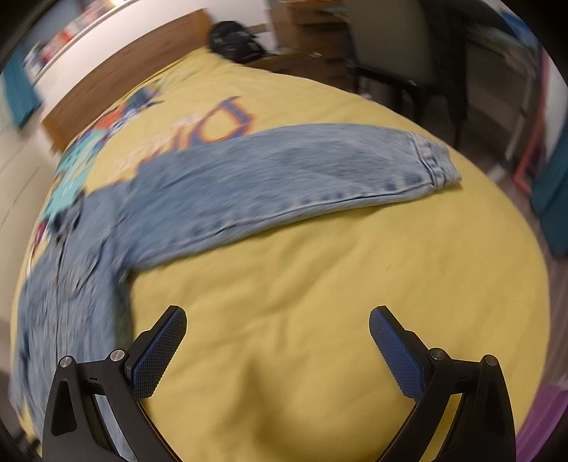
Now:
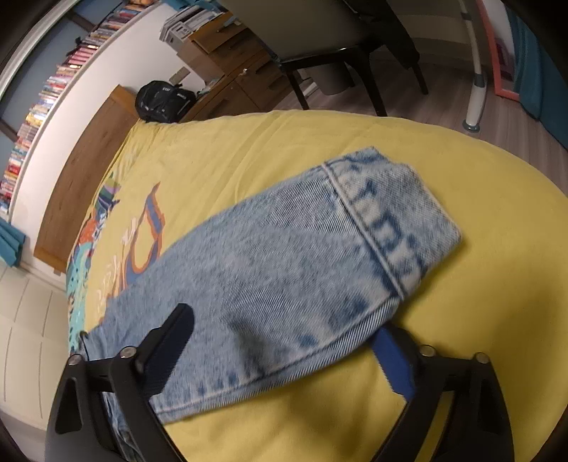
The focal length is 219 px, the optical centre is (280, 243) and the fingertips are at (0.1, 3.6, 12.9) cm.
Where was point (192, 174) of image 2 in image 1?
[288, 100]
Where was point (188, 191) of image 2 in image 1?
[286, 108]
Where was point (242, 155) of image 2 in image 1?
[340, 107]
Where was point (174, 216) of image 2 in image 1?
[268, 117]
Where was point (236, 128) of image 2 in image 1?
[329, 91]
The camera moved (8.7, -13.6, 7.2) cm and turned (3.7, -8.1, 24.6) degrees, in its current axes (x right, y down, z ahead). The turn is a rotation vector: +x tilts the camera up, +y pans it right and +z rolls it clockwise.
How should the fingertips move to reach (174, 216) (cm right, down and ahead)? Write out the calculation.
Same point in image 1: (268, 117)
Lens distortion: noticeable, but triangulation still works here
Without the rotation = (268, 117) rotated by (-3.7, 8.1, -24.6) degrees = (252, 145)
Disparity in x = 252 − 174 = 78 px
Pixels from centre = 252 − 280 = -28 px
Depth = (focal length × move right − pixels from centre × move ahead) / disparity = (219 × 8.7 − (-28) × 7.2) / 78 = (1905.3 − (-201.6)) / 78 = 2106.9 / 78 = 27.0 cm
Right of the camera ≈ -14.3 cm
Down from the camera ≈ -3.7 cm
From the fingertips = (right, down, depth) − fingertips = (-14.3, -3.7, 27.0) − (0.1, 3.6, 12.9) = (-14.4, -7.3, 14.1) cm
If I closed now, would that point be between the fingertips? no
